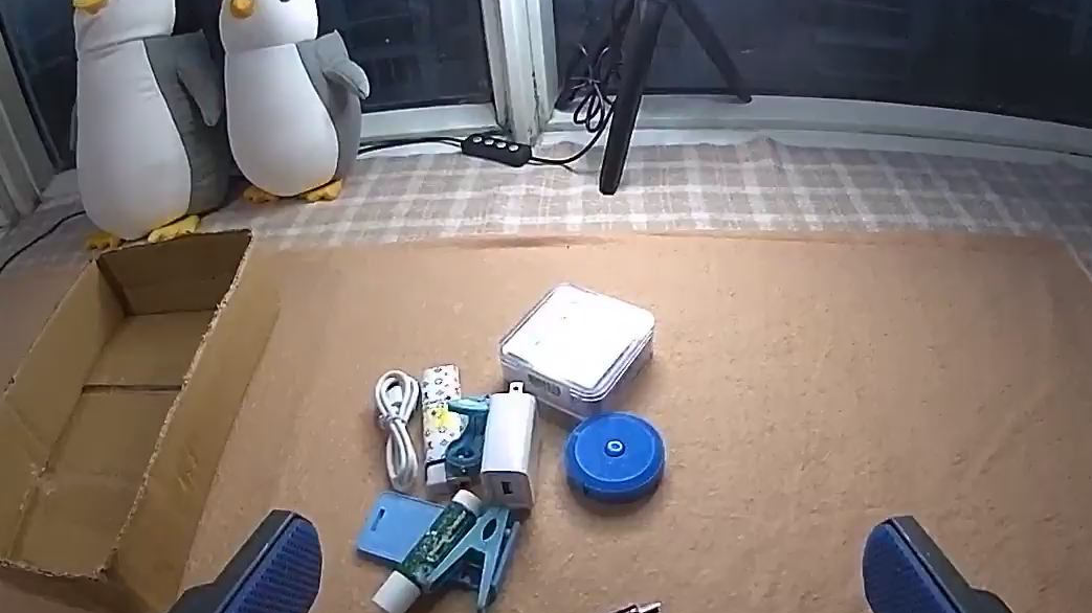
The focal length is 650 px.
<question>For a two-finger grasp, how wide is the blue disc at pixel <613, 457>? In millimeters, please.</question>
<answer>Maybe 49 millimeters.</answer>
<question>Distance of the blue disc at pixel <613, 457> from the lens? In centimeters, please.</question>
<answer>Close to 31.5 centimeters.</answer>
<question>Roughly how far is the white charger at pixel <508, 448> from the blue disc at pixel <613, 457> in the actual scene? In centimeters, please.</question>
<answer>It comes to 5.3 centimeters.</answer>
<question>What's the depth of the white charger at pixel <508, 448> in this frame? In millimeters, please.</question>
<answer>Estimated at 296 millimeters.</answer>
